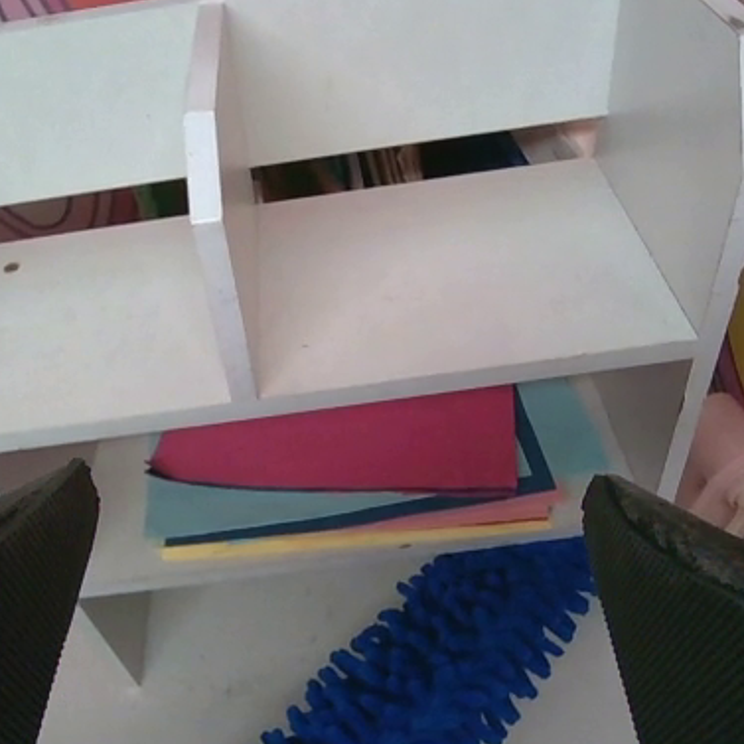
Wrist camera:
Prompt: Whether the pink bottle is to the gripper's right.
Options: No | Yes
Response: Yes

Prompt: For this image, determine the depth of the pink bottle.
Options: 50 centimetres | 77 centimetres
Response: 50 centimetres

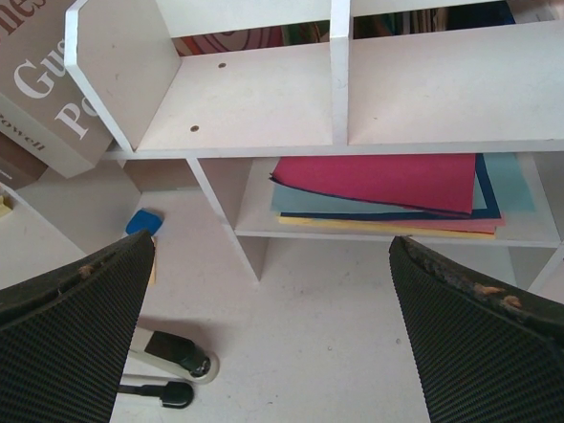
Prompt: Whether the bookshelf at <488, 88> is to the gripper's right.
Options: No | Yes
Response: Yes

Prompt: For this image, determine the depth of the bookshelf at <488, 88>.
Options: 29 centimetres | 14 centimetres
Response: 29 centimetres

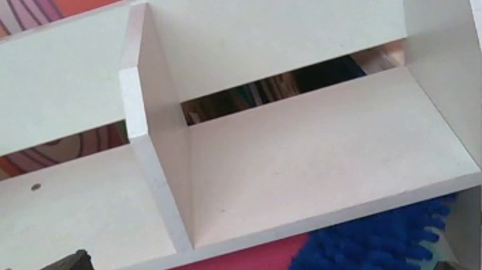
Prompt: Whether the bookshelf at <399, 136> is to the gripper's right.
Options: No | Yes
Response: Yes

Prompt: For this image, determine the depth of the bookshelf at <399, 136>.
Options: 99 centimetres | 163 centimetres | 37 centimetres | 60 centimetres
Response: 37 centimetres

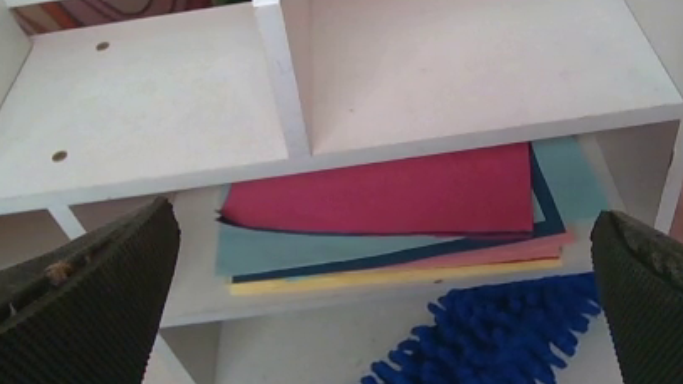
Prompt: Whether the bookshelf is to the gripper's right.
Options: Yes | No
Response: No

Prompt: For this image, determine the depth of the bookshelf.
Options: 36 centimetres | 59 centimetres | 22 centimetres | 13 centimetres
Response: 36 centimetres

